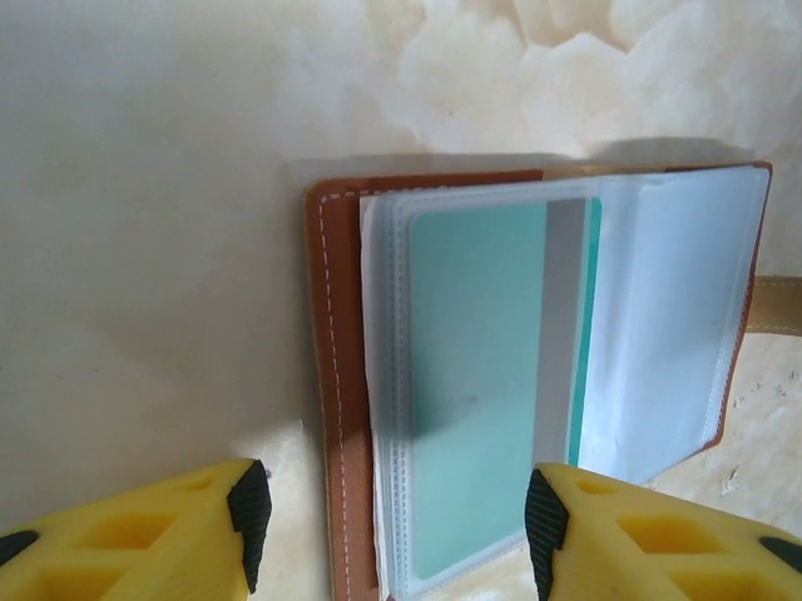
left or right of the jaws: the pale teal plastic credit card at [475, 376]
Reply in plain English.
For alignment with the pale teal plastic credit card at [475, 376], the direction of travel is right.
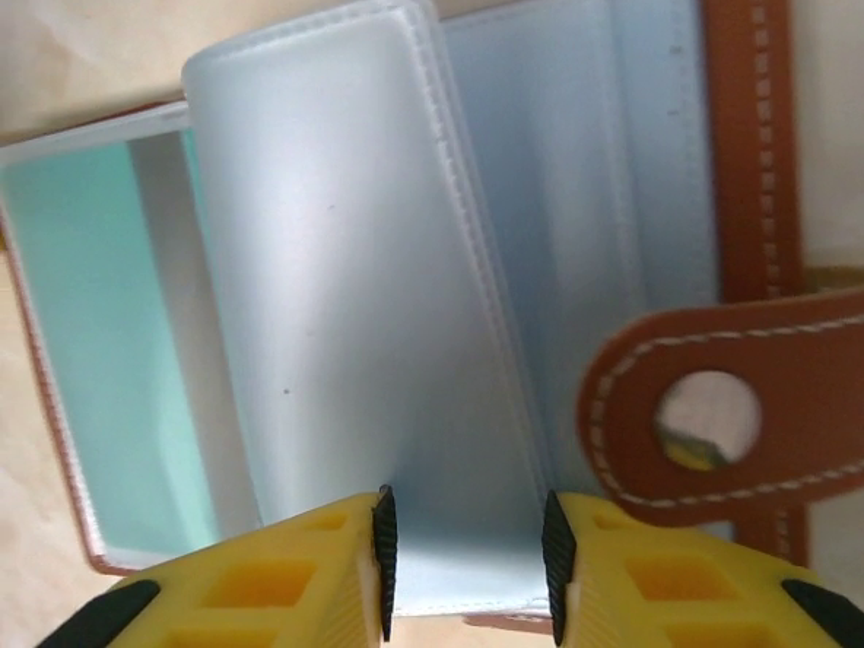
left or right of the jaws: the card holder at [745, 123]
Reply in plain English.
For alignment with the card holder at [745, 123], the direction of travel is right.
